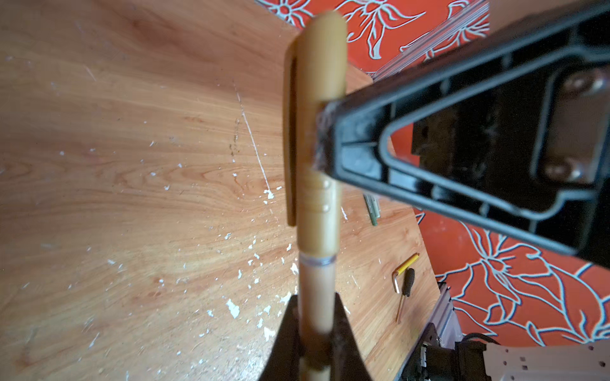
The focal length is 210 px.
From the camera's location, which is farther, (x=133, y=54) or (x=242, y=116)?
(x=242, y=116)

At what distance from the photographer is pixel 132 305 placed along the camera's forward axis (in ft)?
0.603

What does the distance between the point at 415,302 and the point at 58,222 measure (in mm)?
634

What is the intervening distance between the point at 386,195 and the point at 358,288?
0.389m

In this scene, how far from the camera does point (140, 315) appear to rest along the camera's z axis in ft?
0.608

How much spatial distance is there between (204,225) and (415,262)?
1.854 feet

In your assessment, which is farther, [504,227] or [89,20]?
[89,20]

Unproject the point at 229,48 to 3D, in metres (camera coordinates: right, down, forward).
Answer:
(-0.129, -0.201, 0.341)

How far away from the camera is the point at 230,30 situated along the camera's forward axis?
35.4 cm

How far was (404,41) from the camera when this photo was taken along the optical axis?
27.40 inches

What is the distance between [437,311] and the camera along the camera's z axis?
23.99 inches

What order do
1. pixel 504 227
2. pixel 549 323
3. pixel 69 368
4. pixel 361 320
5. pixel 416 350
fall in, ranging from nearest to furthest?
1. pixel 504 227
2. pixel 69 368
3. pixel 361 320
4. pixel 416 350
5. pixel 549 323

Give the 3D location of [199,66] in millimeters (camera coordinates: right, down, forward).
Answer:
(-152, -151, 295)

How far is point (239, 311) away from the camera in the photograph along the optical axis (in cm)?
24.1

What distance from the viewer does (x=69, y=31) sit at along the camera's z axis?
0.674 ft

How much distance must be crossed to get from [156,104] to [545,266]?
2.966 feet

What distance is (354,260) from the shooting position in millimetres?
411
